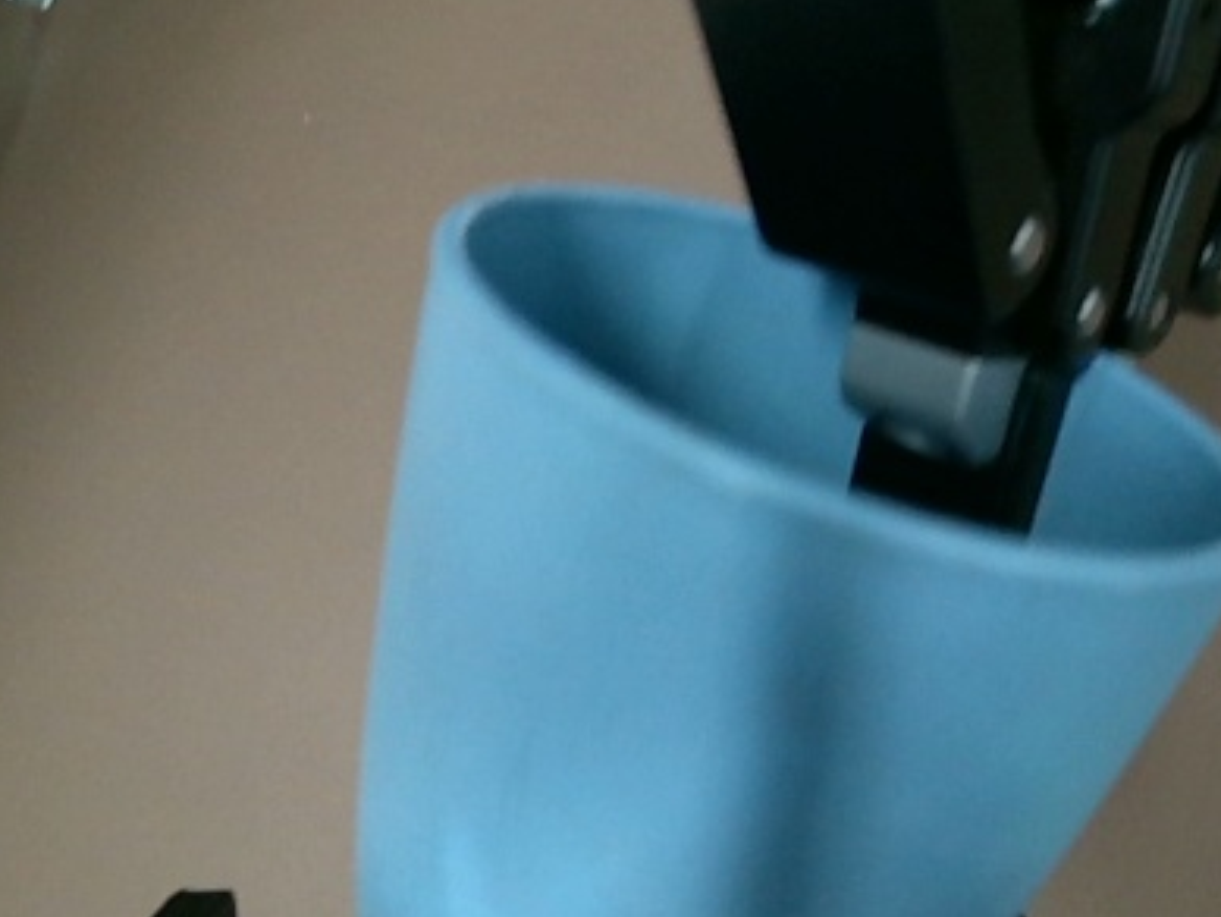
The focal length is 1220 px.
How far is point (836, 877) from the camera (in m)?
0.132
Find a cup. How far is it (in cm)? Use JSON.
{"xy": [742, 742], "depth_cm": 12.6}
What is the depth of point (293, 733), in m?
0.447
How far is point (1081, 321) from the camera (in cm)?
15.8
